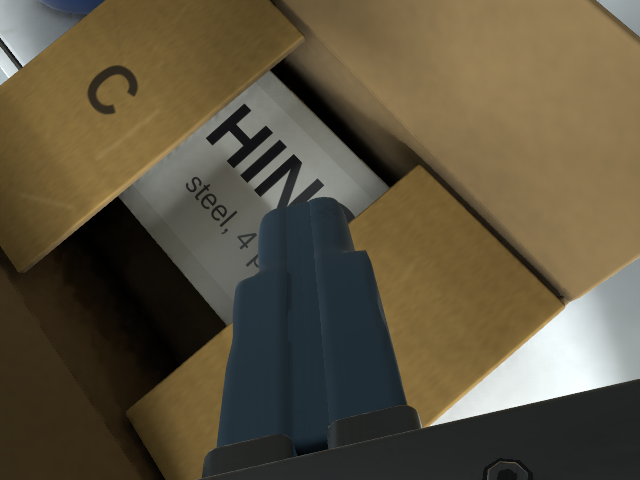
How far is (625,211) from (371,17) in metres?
0.085

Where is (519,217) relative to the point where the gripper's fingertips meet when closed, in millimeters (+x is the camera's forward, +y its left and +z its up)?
(10, -56, 9)

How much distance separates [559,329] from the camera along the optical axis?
0.848 feet

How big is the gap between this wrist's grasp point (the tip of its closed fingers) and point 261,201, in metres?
0.083

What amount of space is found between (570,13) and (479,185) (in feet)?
0.183

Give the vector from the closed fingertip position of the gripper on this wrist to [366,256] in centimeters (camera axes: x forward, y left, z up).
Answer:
(-3.6, -1.1, -0.1)

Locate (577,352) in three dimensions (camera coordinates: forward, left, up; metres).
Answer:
(0.255, -0.110, -0.048)

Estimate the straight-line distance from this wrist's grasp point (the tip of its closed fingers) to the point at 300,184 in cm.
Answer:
8.1

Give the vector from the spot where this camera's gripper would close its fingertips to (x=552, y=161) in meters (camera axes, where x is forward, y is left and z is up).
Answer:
(-0.008, -0.058, 0.022)

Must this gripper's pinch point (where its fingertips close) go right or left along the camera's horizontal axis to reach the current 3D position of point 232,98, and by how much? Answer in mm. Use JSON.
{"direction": "left", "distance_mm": 27}

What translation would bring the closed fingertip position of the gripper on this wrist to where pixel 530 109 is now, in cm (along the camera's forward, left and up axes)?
(-1.1, -5.2, 3.4)

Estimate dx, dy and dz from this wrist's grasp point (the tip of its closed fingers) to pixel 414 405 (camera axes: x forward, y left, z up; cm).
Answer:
(1.3, -2.8, -4.3)

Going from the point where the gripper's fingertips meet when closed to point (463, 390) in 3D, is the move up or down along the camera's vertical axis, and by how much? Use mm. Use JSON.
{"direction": "down", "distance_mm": 39}

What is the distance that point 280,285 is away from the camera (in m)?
0.115

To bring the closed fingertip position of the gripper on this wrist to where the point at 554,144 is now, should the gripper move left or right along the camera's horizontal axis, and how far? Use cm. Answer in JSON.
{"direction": "right", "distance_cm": 5.8}

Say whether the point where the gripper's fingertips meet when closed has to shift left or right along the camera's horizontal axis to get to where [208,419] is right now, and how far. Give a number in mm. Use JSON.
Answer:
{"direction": "left", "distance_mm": 31}

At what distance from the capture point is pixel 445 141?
17.0cm

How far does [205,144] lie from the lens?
24.0 centimetres

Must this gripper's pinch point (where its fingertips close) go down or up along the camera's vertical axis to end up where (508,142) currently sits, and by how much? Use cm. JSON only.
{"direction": "up", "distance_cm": 2.7}
